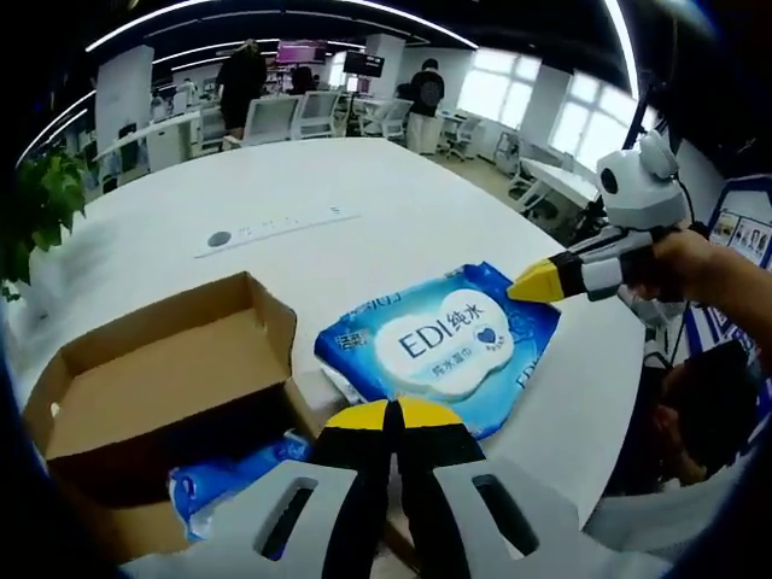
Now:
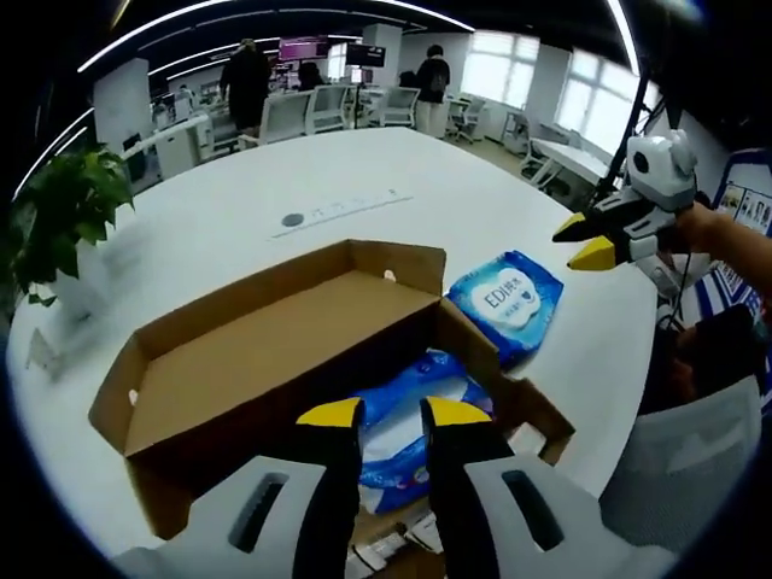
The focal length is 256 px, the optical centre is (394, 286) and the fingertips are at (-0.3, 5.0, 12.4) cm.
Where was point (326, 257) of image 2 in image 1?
[218, 292]
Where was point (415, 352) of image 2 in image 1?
[275, 432]
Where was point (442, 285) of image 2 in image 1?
[290, 360]
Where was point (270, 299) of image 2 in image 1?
[171, 331]
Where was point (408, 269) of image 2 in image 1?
[273, 328]
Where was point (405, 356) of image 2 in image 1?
[262, 433]
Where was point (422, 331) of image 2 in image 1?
[273, 412]
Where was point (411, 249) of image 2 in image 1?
[277, 305]
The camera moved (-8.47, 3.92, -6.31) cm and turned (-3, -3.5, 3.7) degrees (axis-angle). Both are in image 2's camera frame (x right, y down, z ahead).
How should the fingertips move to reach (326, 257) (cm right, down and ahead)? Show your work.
Same point in image 1: (218, 292)
Lens distortion: too large to triangulate
Depth by eye: about 29.4 cm
Right of the camera: about -8.1 cm
Down from the camera: about -3.4 cm
Offset = (right, down, depth) - fingertips = (-8.1, -3.4, 29.4) - (-0.3, 5.0, 12.4) = (-7.8, -8.4, 17.0) cm
Would the fingertips close on that exact spot? no
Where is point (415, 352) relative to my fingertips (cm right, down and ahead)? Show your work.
Same point in image 1: (275, 432)
Lens distortion: too large to triangulate
Depth by eye: about 21.6 cm
Right of the camera = (x - centre x) * depth / focal length = (415 - 394) * 21.6 / 256 = 1.8 cm
Down from the camera = (y - centre y) * depth / focal length = (352 - 286) * 21.6 / 256 = 5.6 cm
Offset = (right, down, depth) - fingertips = (1.8, 5.6, 21.6) - (-0.3, 5.0, 12.4) = (2.1, 0.6, 9.2) cm
Would the fingertips close on that exact spot? no
